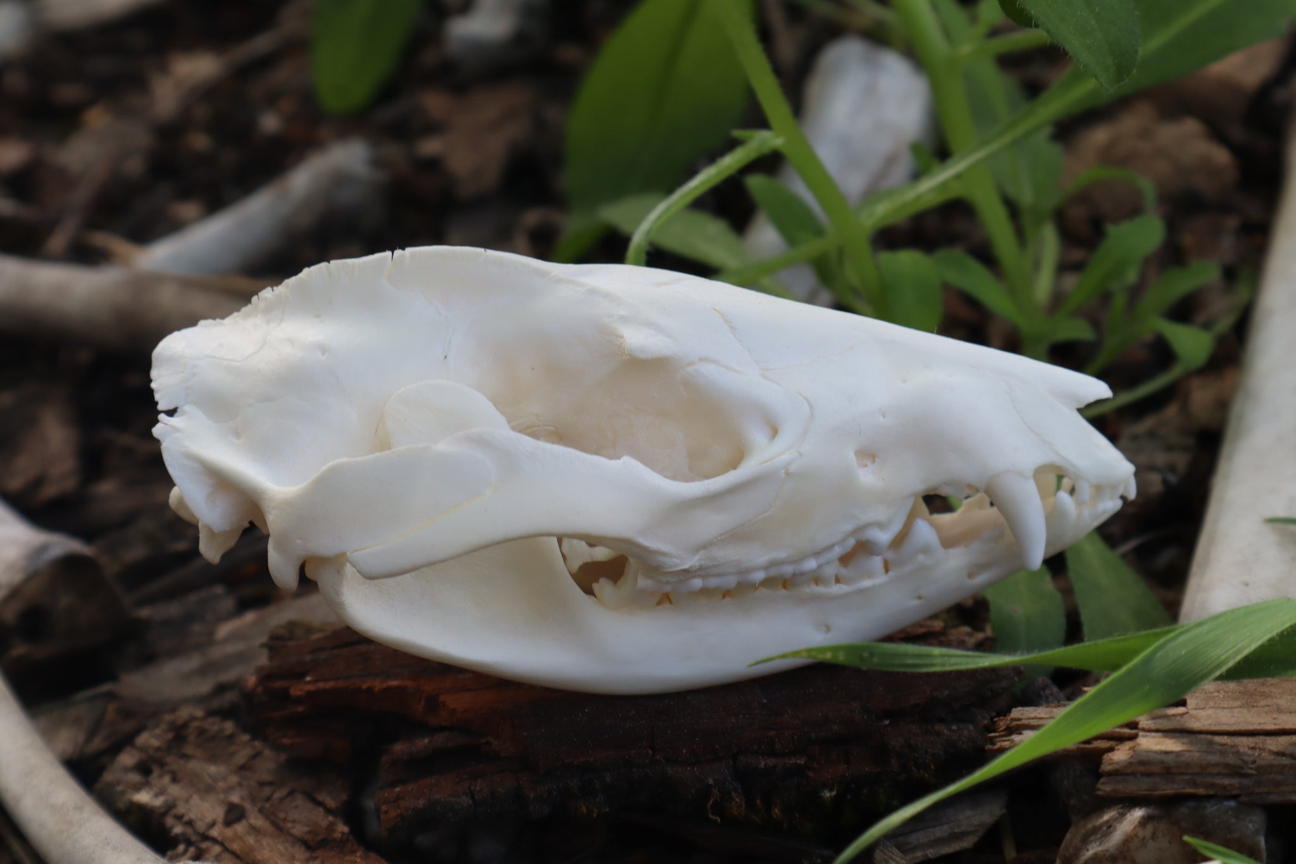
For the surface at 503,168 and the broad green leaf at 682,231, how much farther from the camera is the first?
6.9 cm
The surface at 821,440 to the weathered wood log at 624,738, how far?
4.0 cm
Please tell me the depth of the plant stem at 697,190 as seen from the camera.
19.6 cm
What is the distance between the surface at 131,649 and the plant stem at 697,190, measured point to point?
10.6 cm
